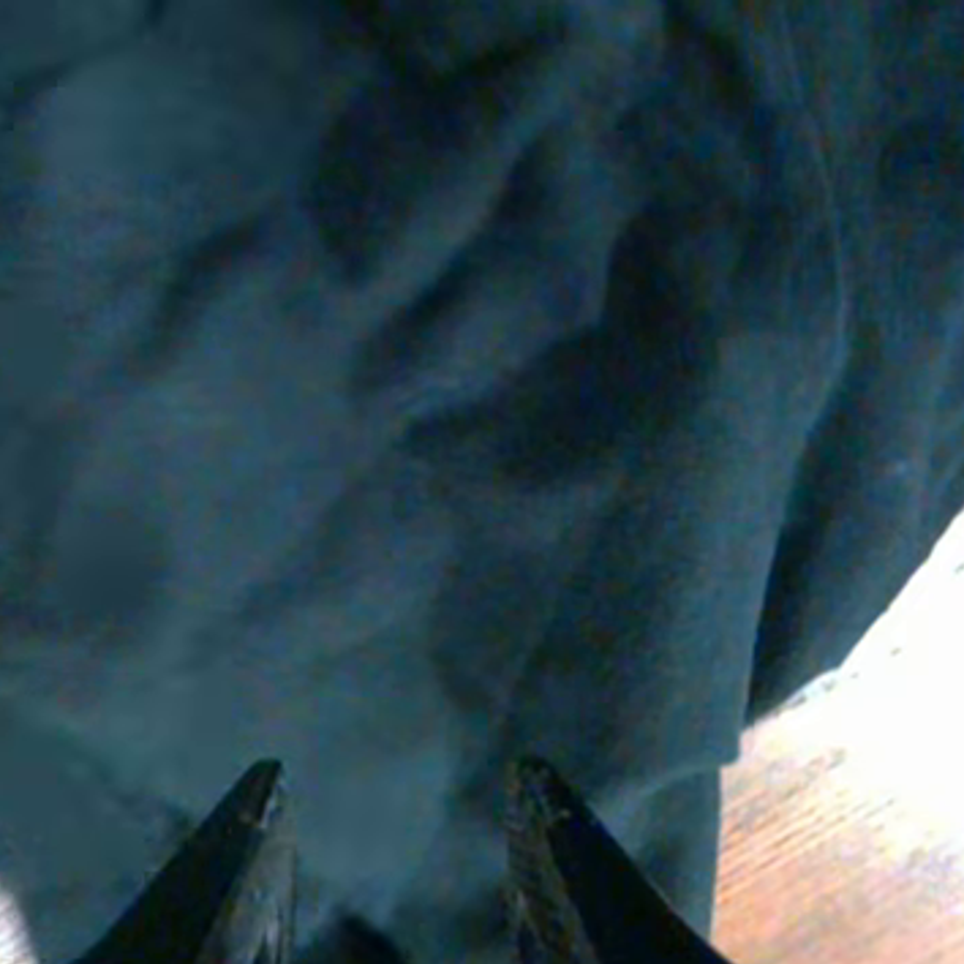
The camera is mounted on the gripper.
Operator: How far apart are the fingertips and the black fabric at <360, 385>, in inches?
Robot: My estimate: 2.6 in.
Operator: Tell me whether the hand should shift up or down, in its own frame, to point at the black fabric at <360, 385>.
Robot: Move the gripper up.
